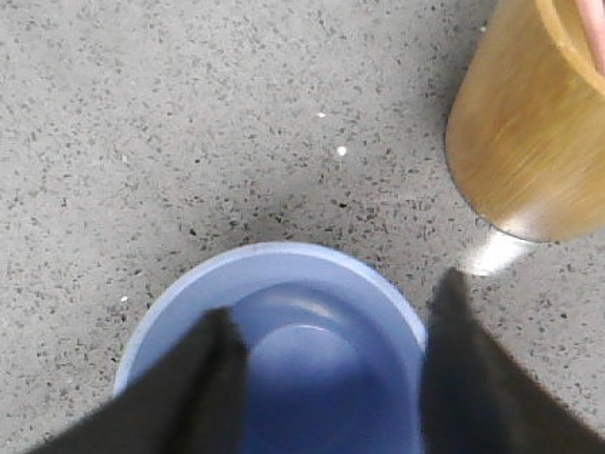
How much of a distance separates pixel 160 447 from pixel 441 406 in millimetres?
47

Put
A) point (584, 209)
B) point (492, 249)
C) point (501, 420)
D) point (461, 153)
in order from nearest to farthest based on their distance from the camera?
point (501, 420) → point (584, 209) → point (461, 153) → point (492, 249)

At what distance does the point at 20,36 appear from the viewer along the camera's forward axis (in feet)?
1.007

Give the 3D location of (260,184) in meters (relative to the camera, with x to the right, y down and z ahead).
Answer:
(-0.017, -0.017, 0.287)

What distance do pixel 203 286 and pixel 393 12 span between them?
17.1 centimetres

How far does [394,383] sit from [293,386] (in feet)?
0.164

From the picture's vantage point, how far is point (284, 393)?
0.260 meters

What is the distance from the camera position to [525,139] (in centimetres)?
19.2

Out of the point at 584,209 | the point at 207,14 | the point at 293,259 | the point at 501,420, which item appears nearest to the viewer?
the point at 501,420

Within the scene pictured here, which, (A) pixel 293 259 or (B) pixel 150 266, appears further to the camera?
(B) pixel 150 266

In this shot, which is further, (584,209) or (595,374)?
(595,374)

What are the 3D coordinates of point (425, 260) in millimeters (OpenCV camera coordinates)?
(49, 13, 277)

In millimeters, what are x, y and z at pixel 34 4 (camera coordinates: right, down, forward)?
(-115, -96, 309)

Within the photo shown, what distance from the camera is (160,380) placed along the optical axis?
0.094 meters

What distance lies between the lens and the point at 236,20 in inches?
11.89

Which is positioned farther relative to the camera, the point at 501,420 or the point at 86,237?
the point at 86,237

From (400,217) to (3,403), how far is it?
6.60 inches

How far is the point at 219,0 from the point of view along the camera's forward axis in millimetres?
305

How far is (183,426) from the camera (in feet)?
0.285

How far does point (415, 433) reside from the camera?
19.2 cm

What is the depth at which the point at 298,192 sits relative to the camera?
11.25 inches

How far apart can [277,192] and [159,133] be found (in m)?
0.056

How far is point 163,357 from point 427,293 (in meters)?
0.187
